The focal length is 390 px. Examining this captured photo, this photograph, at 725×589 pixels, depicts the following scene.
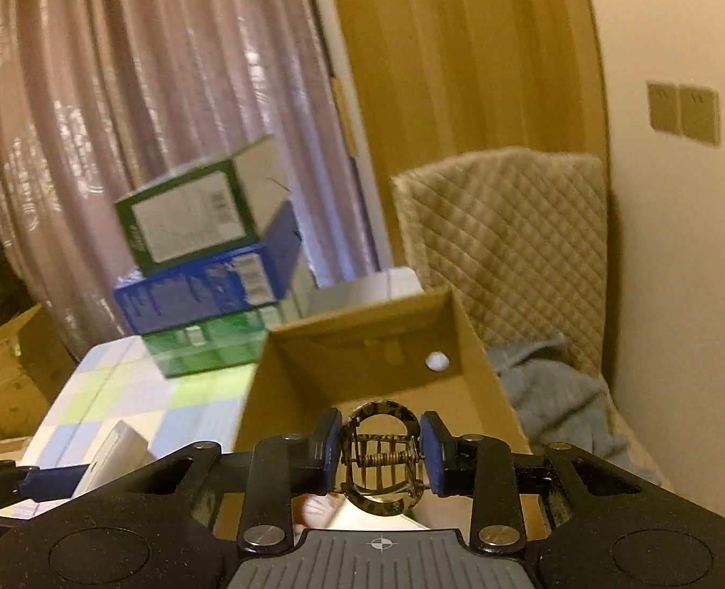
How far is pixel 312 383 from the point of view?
0.478 metres

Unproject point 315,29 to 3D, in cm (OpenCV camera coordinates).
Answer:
(-17.7, -95.6, 120.9)

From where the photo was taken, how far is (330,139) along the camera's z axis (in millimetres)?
1454

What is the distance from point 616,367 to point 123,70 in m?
1.921

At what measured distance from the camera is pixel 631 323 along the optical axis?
76.3 centimetres

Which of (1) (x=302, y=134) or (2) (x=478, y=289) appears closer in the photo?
(2) (x=478, y=289)

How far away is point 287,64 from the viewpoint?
4.302 ft

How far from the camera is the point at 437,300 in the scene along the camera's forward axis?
42.7cm

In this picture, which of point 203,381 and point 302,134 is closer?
point 203,381

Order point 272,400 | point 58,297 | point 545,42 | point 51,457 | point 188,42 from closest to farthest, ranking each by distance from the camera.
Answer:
point 272,400 < point 51,457 < point 545,42 < point 188,42 < point 58,297

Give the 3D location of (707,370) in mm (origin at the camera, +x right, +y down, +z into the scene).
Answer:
(618, 124, 510)

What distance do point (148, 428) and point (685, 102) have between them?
1001mm

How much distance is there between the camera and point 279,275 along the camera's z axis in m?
0.561

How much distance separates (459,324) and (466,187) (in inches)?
13.72

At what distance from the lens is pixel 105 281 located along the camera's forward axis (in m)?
1.607

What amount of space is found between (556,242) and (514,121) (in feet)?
0.808

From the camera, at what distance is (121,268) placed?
1592mm
